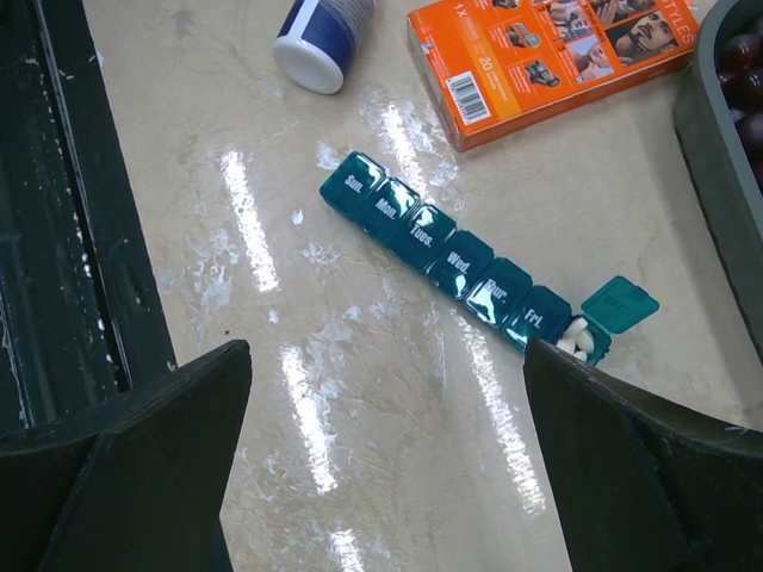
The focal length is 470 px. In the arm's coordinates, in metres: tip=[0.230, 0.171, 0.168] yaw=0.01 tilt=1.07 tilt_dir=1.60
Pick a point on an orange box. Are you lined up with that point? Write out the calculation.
Orange box: pixel (504, 64)
Going straight down, the gripper lands at: (398, 367)
Gap right in the picture ≈ 0.071 m
Gap up in the picture ≈ 0.195 m
Picture right, in the arm's axes = (cos(yaw), sin(yaw)) = (cos(0.01), sin(0.01)) = (1.000, 0.010)
Picture up, in the arm's axes = (-sin(yaw), cos(yaw)) = (-0.010, 1.000)
Move = gap right × picture right + gap up × picture up = 0.071 × (1.000, 0.010) + 0.195 × (-0.010, 1.000) = (0.069, 0.196) m
Goal = tip + move = (0.230, 0.171) + (0.069, 0.196) = (0.299, 0.367) m
Length of the move = √(0.069² + 0.196²) = 0.208 m
Lined up (within 0.02 m)? 0.208 ≥ 0.02, so no
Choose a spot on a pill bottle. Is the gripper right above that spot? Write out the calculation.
Pill bottle: pixel (322, 36)
Going straight down, the gripper lands at: (398, 367)
Gap right in the picture ≈ -0.046 m
Gap up in the picture ≈ 0.202 m
Picture right, in the arm's axes = (cos(yaw), sin(yaw)) = (cos(0.01), sin(0.01)) = (1.000, 0.010)
Picture up, in the arm's axes = (-sin(yaw), cos(yaw)) = (-0.010, 1.000)
Move = gap right × picture right + gap up × picture up = -0.046 × (1.000, 0.010) + 0.202 × (-0.010, 1.000) = (-0.048, 0.202) m
Goal = tip + move = (0.230, 0.171) + (-0.048, 0.202) = (0.182, 0.373) m
Length of the move = √((-0.048)² + 0.202²) = 0.208 m
Lined up (within 0.02 m)? 0.208 ≥ 0.02, so no
